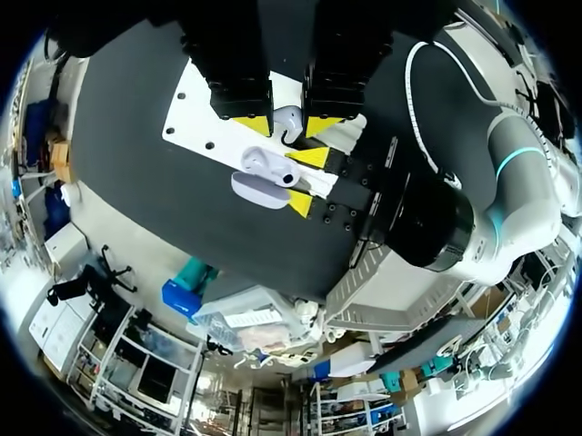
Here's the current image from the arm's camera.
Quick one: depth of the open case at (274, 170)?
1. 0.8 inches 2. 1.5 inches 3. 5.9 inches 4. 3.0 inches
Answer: 3.
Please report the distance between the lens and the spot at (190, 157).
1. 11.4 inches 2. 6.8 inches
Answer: 1.
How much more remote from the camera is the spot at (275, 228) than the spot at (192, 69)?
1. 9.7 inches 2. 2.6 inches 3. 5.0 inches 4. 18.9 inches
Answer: 3.
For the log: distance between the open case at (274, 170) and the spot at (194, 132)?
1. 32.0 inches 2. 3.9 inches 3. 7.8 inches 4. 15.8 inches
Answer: 3.
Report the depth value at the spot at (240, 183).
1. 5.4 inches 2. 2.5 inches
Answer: 1.
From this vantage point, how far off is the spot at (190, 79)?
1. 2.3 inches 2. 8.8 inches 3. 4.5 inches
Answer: 2.
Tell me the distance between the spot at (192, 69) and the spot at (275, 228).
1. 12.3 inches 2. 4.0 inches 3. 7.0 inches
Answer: 1.
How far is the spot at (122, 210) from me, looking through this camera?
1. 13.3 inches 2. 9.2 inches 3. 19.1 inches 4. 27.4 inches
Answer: 1.
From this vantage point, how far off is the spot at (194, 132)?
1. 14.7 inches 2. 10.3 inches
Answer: 2.
